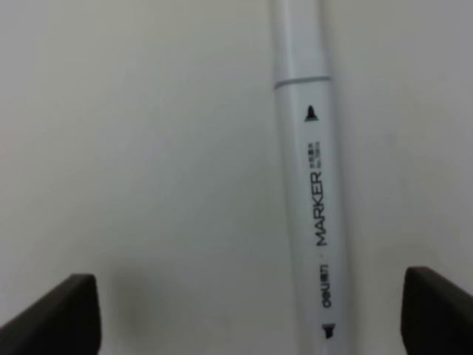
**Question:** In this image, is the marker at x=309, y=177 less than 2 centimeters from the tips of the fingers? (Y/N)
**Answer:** N

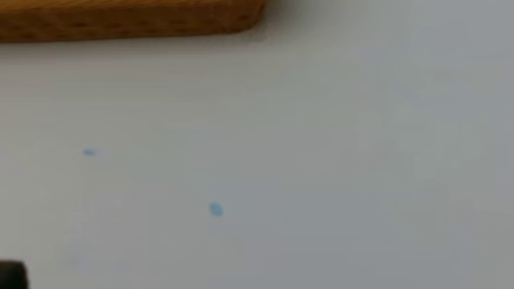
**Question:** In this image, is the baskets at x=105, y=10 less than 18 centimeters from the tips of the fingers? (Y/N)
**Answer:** N

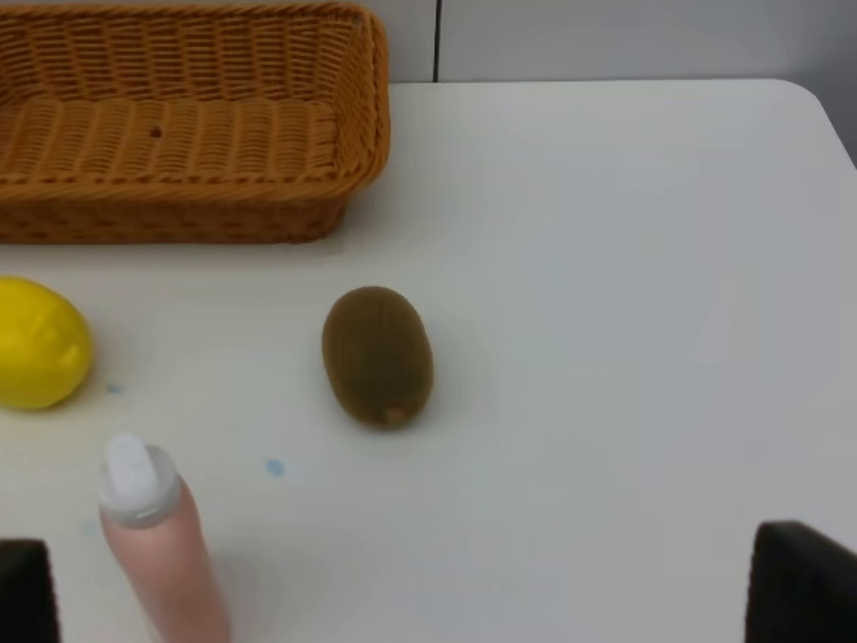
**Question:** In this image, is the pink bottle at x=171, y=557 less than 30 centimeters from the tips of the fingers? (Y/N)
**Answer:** Y

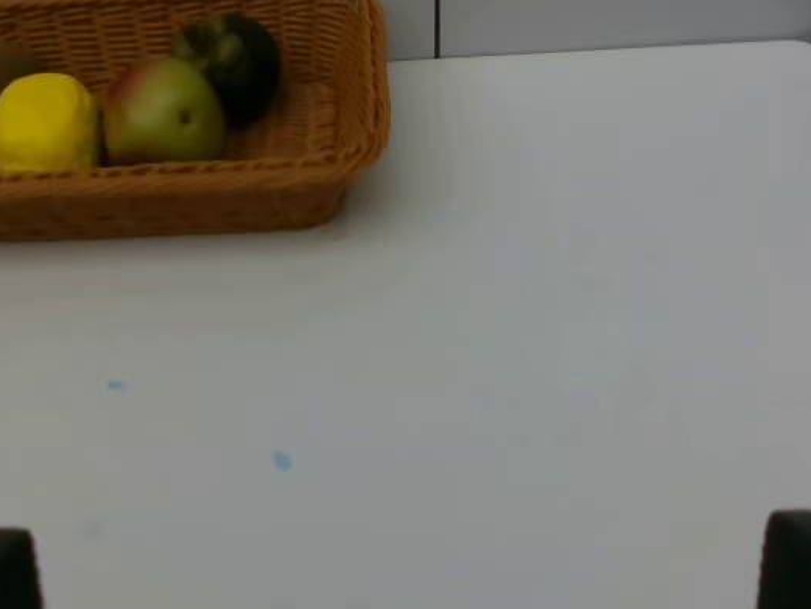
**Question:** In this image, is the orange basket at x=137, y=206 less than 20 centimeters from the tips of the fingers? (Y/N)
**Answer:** N

